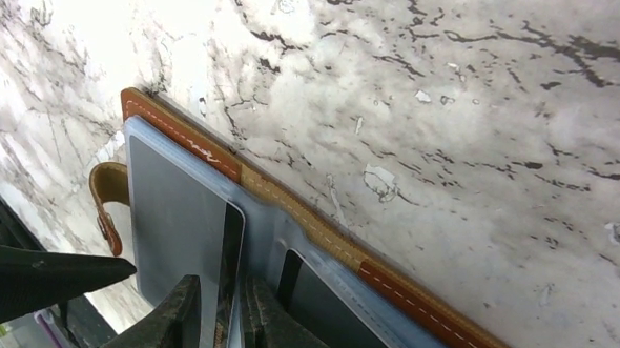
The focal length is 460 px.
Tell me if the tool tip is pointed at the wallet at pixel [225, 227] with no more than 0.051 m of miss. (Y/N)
Y
